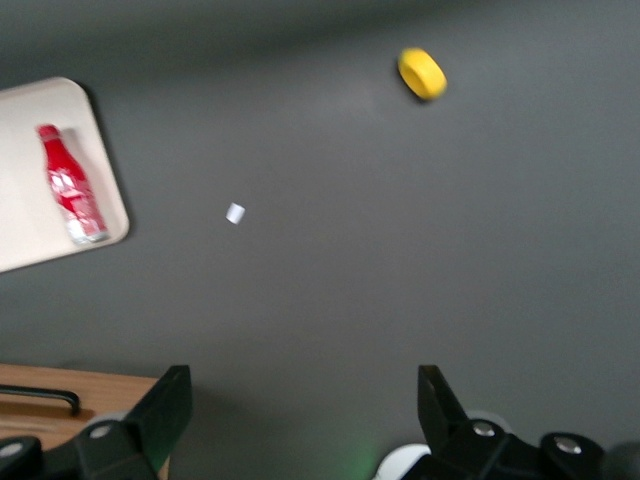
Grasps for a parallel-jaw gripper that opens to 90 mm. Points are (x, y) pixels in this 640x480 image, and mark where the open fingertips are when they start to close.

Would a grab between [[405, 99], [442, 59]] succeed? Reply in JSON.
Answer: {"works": true}

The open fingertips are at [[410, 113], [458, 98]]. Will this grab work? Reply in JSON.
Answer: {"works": false, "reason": "misses"}

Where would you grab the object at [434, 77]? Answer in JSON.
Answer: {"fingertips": [[401, 94], [441, 58]]}

